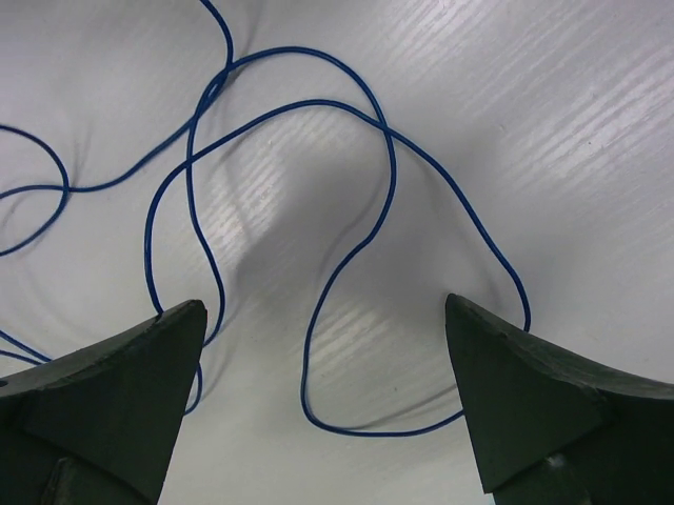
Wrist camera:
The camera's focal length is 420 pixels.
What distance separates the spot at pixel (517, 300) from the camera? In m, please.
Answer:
0.149 m.
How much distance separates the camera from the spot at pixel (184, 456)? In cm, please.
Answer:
20.0 cm.
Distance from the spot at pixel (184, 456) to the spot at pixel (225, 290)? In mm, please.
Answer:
95 mm.
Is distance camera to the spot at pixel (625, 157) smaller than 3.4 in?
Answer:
No.
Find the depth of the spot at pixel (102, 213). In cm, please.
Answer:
16.3 cm.
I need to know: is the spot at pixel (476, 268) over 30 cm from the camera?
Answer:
No.
